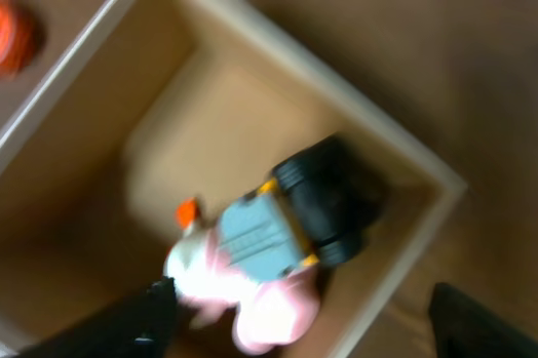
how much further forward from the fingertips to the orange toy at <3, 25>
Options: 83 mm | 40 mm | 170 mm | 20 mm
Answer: 170 mm
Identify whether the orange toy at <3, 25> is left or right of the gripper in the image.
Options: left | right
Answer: left
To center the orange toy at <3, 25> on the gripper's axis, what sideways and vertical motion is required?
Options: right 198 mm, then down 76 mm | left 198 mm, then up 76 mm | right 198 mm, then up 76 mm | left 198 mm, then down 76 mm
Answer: left 198 mm, then up 76 mm
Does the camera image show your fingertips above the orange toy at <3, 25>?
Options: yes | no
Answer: no
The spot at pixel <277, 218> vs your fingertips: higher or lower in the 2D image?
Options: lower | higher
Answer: higher
